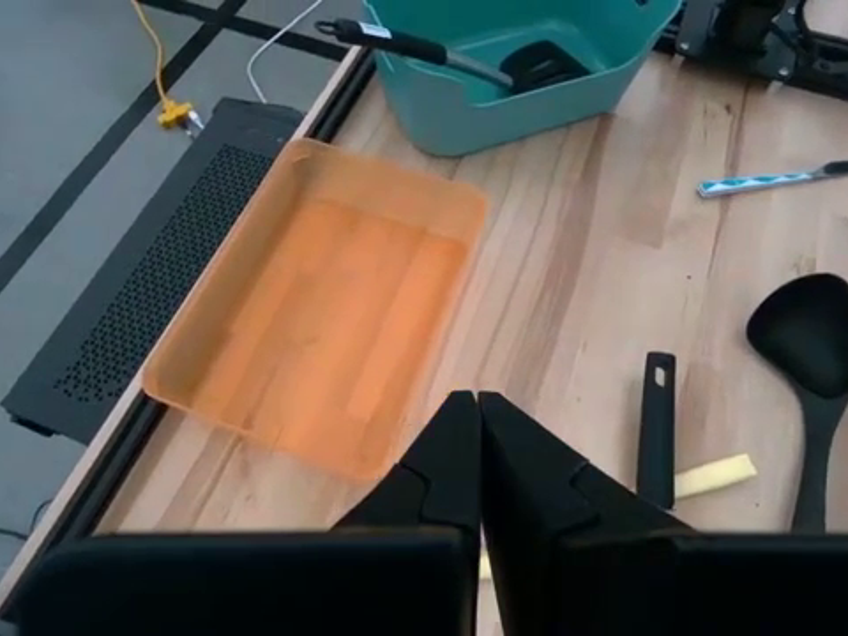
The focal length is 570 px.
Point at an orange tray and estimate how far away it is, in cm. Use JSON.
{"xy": [325, 310], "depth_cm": 50.1}
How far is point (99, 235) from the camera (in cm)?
153.7
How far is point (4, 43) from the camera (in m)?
1.875
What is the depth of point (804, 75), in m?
0.615
